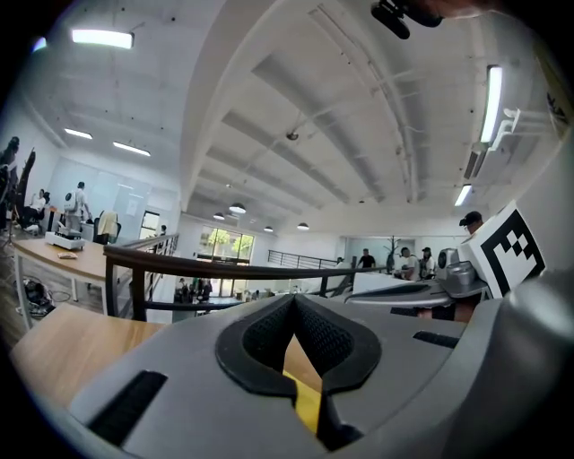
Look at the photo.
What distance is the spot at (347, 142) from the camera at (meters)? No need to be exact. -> 2.6 meters.
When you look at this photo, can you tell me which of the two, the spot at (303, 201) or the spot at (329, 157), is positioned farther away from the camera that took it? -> The spot at (303, 201).
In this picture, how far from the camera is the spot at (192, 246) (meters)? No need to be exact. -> 5.5 meters.
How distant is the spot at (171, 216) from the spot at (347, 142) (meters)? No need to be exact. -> 5.8 meters.
